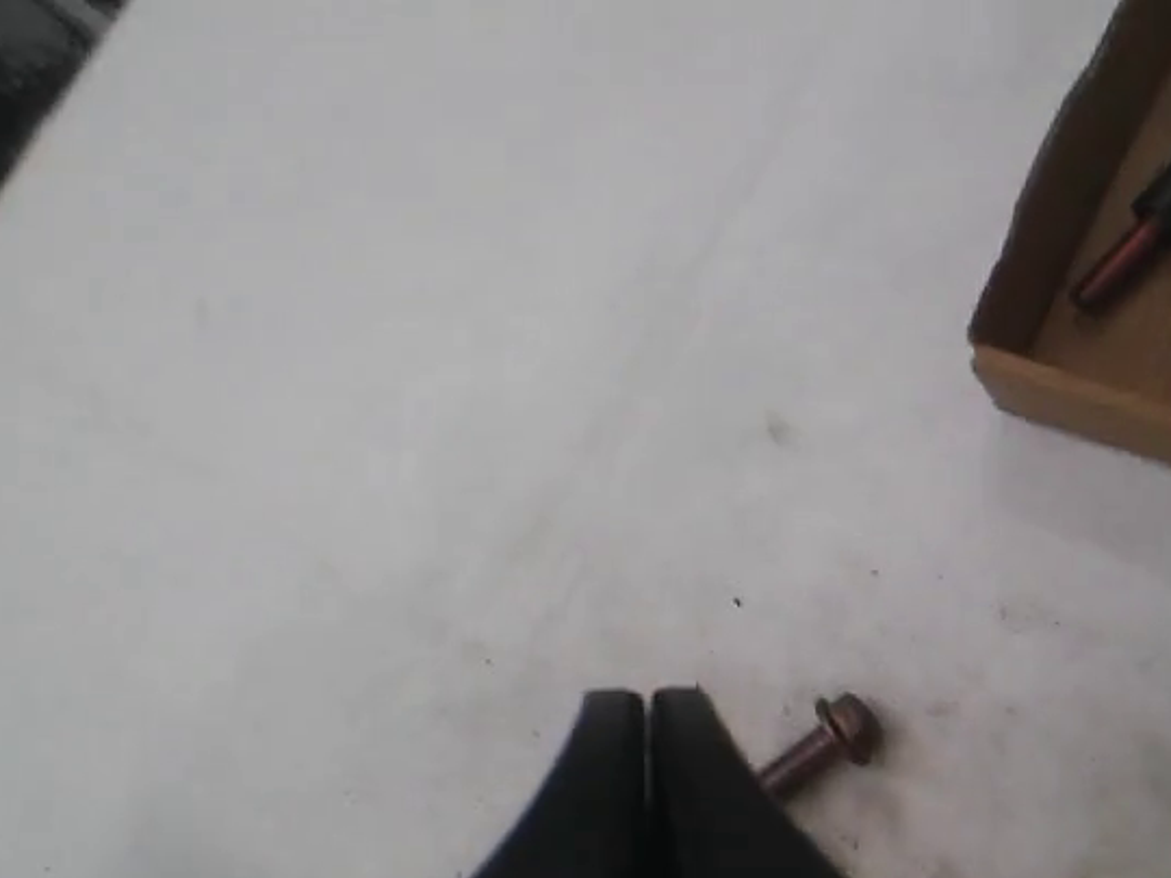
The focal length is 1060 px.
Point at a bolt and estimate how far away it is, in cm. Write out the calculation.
Position in the image: (848, 736)
Opposite edges: (790, 797), (865, 704)
Apparent span = √((865 - 790)² + (797 - 704)²) = 119 px
True span ≈ 3.5 cm
Distance = focal length × true span / apparent span = 1060 × 3.5 / 119 = 31.2 cm
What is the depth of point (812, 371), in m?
0.339
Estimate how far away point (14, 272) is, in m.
0.545
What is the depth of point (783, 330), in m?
0.348
